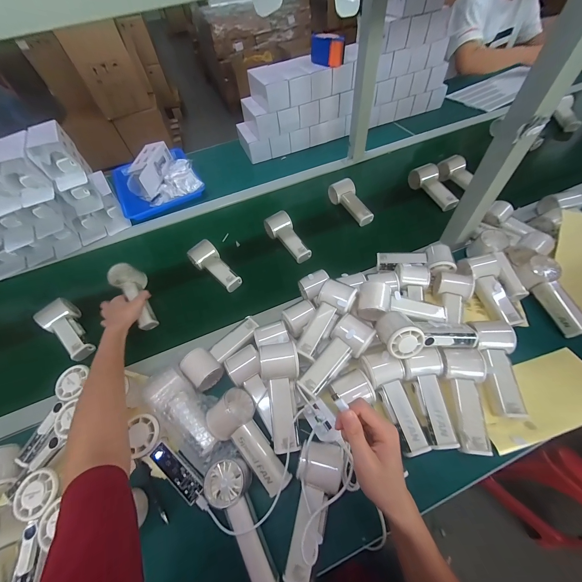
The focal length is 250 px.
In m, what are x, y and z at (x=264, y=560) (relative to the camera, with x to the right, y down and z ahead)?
(-0.032, 0.329, 0.308)

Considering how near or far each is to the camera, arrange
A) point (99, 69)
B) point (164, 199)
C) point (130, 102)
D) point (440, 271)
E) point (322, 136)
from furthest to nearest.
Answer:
point (130, 102) > point (99, 69) > point (322, 136) > point (164, 199) > point (440, 271)

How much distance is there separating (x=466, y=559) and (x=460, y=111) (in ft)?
5.197

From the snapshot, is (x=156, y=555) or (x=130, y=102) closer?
(x=156, y=555)

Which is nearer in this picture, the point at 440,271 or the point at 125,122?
the point at 440,271

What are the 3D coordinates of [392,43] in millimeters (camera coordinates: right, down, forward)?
(312, -764, 777)

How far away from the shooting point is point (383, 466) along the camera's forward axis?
0.846 ft

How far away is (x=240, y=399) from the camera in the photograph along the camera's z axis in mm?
399

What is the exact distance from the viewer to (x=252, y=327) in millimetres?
490

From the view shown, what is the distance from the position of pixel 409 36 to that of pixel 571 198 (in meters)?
0.665

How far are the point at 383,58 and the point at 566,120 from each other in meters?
0.638

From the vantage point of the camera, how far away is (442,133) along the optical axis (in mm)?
824

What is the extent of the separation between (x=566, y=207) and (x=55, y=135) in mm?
1296

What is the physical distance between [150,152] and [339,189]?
0.639m

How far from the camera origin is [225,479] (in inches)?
13.29

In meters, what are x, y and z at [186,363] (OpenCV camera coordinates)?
(-0.183, 0.128, 0.443)

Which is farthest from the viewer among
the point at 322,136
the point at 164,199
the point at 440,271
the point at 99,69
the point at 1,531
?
the point at 99,69

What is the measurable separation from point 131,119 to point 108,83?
0.779 feet

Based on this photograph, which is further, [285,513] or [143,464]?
[143,464]

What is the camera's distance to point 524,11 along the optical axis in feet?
3.674

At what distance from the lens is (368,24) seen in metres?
0.585

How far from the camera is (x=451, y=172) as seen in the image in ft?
2.391

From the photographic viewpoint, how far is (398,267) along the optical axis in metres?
0.514
